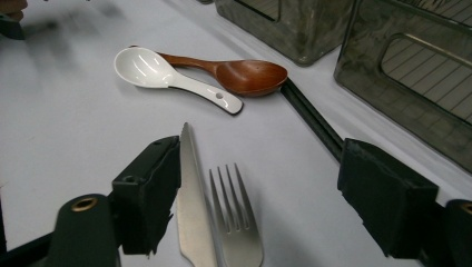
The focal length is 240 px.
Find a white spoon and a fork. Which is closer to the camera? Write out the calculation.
White spoon: pixel (143, 69), depth ≈ 23.2 cm
Fork: pixel (242, 246), depth ≈ 14.2 cm
Depths: 14.2 < 23.2
Closer: fork
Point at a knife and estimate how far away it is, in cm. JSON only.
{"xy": [195, 239], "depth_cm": 14.6}
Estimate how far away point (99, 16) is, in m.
0.34
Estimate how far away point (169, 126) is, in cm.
20.3
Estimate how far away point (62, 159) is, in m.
0.20
